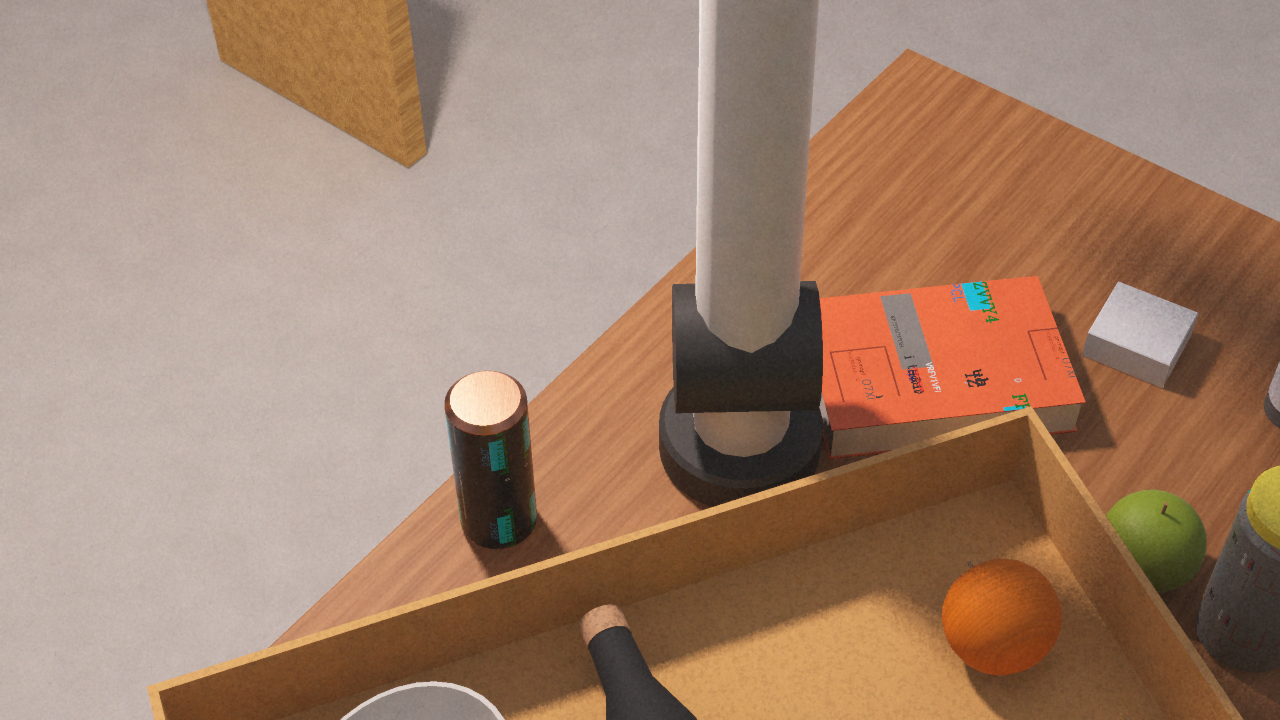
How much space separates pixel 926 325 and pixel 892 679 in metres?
0.285

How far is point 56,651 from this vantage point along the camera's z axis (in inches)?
76.72

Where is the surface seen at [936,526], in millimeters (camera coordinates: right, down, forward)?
(204, 115, 1253)

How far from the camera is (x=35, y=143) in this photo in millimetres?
2474

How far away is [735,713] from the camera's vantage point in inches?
45.62

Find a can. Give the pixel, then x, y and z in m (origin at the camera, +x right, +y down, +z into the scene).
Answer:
(491,458), at (-0.095, 0.063, 1.166)

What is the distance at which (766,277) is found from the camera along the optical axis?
1.133 m

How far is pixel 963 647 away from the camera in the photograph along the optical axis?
3.745ft

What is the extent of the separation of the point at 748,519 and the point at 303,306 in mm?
1201

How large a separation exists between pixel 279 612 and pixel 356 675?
0.853 metres

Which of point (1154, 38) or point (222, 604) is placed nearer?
point (222, 604)

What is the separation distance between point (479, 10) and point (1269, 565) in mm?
1794

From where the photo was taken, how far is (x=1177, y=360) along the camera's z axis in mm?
1350

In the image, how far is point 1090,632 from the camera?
1.196 meters

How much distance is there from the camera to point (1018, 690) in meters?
1.168

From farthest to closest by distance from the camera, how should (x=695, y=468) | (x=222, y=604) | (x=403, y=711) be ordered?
1. (x=222, y=604)
2. (x=695, y=468)
3. (x=403, y=711)

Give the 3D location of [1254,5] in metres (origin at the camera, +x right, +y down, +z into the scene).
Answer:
(0.894, -0.516, 2.647)

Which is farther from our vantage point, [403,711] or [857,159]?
[857,159]
